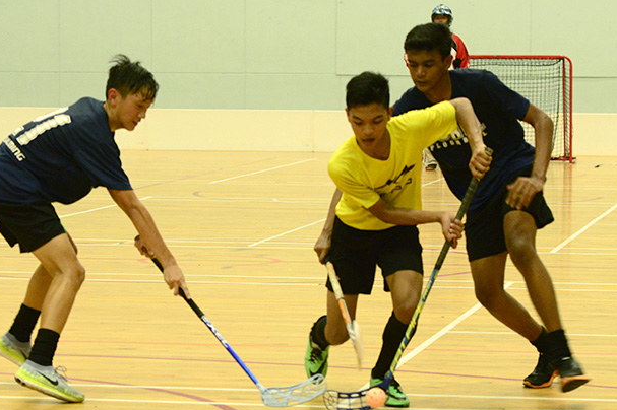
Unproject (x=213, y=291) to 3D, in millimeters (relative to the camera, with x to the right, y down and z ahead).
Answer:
(-595, 547, 12705)

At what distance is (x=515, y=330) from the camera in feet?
28.6

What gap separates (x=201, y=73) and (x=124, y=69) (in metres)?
31.2

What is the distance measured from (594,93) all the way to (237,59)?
696 cm

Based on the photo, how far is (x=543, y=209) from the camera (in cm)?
846

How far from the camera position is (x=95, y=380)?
871 cm

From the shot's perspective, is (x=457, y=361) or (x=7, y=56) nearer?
(x=457, y=361)

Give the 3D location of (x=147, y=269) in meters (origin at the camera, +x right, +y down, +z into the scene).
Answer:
(-1.14, 0.46, 14.38)

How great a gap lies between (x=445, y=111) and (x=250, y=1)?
102ft

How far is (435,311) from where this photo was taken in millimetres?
11611

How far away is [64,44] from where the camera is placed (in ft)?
131

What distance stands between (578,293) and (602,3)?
25.0 m

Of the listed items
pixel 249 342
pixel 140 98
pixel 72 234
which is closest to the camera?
pixel 140 98

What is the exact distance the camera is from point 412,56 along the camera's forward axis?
8.05m

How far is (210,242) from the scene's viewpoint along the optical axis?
17.0 m

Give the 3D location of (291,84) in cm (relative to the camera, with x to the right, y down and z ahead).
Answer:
(-33, -232, 3894)

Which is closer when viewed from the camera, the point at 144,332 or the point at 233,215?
the point at 144,332

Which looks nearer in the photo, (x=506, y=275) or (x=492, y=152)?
(x=492, y=152)

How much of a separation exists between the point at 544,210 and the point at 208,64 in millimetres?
31102

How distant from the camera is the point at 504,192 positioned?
852cm

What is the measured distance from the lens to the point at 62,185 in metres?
8.54

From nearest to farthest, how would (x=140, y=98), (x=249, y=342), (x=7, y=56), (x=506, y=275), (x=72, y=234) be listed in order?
(x=140, y=98) < (x=249, y=342) < (x=506, y=275) < (x=72, y=234) < (x=7, y=56)

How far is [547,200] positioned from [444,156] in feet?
45.9
